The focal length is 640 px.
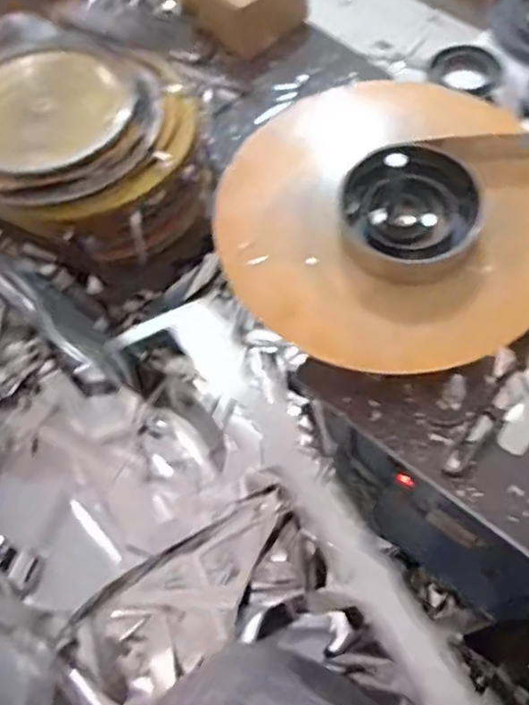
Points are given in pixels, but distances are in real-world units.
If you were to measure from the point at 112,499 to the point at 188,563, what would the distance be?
0.231 metres

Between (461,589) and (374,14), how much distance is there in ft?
5.623

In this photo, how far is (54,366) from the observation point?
5.141 ft

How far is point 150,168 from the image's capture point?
4.143 feet

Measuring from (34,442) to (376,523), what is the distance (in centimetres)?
76.7

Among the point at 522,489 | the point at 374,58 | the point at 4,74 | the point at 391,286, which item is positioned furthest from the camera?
the point at 374,58

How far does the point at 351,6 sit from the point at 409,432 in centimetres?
177.6

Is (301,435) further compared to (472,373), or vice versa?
(301,435)

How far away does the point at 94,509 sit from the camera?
1455 millimetres

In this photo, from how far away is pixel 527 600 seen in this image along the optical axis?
118.4cm

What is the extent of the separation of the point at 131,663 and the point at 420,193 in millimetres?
1055

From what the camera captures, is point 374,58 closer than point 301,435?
No

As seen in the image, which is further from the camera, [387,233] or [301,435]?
[301,435]

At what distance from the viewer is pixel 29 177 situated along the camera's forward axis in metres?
1.218

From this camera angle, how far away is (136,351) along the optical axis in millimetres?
1555

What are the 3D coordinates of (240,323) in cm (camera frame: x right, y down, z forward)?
(-4.3, -7.1, 155.6)

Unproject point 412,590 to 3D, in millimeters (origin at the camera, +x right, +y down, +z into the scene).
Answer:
(299, 467, 1235)

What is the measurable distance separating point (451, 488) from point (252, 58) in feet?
4.722

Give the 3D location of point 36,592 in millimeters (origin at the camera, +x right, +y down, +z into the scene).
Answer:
(-428, 468, 1379)

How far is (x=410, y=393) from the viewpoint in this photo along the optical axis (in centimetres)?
66.5

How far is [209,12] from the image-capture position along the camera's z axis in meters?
1.557

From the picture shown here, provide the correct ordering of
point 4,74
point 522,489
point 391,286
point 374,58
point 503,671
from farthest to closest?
point 374,58, point 4,74, point 503,671, point 391,286, point 522,489

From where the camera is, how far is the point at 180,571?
1342 millimetres
